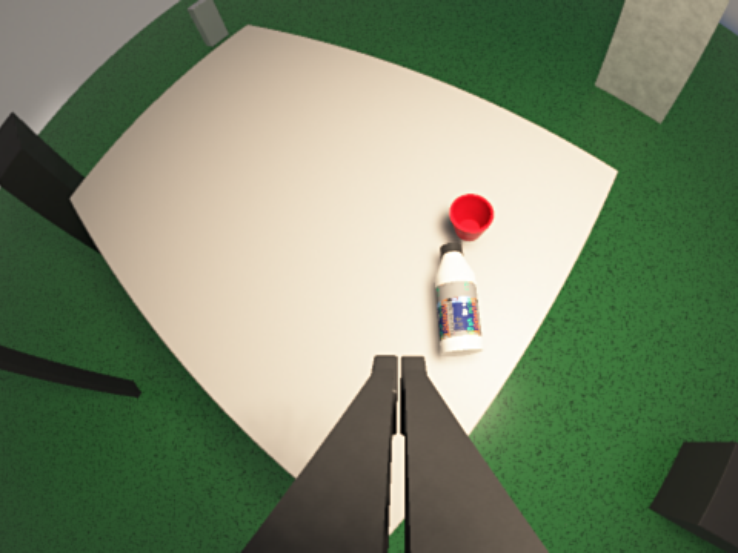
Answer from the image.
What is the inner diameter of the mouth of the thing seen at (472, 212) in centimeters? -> 5 cm
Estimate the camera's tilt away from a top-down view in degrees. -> 23 degrees
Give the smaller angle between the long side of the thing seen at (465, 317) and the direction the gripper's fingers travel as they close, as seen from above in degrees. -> 86 degrees
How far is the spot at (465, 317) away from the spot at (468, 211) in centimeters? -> 16 cm
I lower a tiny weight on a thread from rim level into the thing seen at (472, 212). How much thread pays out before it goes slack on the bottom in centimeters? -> 5 cm
